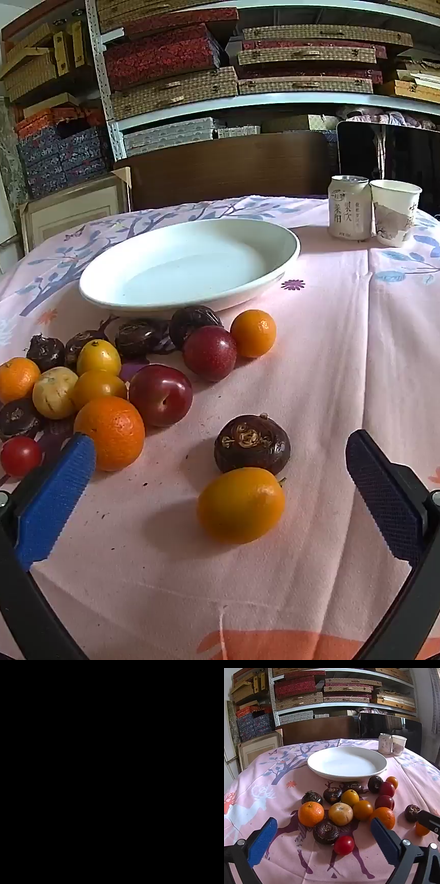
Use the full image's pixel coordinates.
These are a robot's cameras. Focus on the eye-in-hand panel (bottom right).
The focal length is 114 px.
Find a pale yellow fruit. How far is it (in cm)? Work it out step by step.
Position in the image: (340, 813)
Endpoints: (333, 822), (348, 805)
Size in the image = sqrt((348 - 333)^2 + (822 - 805)^2) = 23 px
True size: about 3.8 cm
Depth = focal length * true size / size in the image = 114 * 3.8 / 23 = 18.8 cm
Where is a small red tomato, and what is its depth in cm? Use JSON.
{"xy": [344, 845], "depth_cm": 13.7}
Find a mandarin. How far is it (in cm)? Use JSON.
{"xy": [311, 813], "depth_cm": 17.9}
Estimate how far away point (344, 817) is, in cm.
17.6
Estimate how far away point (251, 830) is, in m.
0.190
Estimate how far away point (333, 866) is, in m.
0.132
